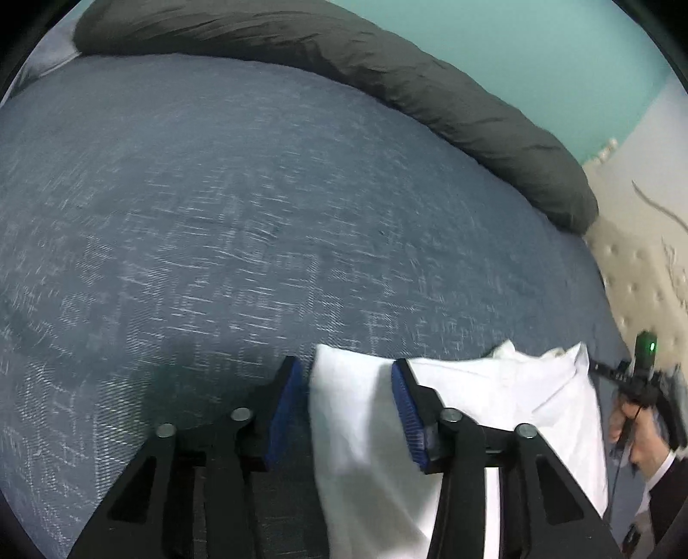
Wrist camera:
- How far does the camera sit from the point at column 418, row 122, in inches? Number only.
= 17.8
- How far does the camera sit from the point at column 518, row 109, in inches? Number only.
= 22.1
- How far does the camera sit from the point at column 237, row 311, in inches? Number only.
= 4.4
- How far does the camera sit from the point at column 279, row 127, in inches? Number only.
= 8.2
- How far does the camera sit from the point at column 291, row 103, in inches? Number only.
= 9.7
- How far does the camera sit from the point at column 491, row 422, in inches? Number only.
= 5.3
